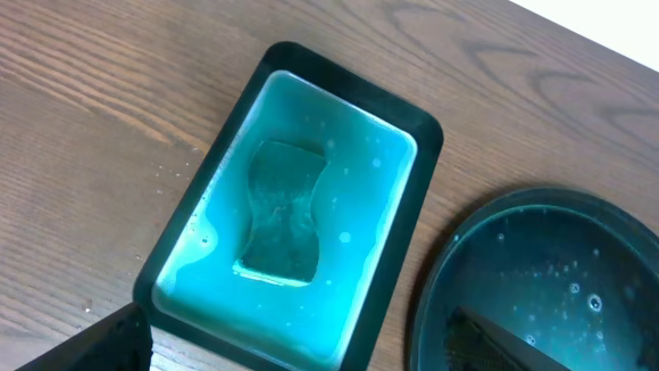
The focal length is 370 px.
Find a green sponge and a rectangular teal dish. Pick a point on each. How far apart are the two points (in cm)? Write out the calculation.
Green sponge: at (278, 261), depth ≈ 29.8 cm
Rectangular teal dish: at (266, 281), depth ≈ 32.1 cm
Difference across the image ≈ 2.5 cm
Depth difference = 32.1 - 29.8 = 2.3 cm
Distance = √(difference across the image² + depth difference²) = √(2.5² + 2.3²) = 3.4 cm
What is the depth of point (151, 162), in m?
0.328
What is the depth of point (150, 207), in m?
0.318
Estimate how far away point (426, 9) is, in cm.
44.2
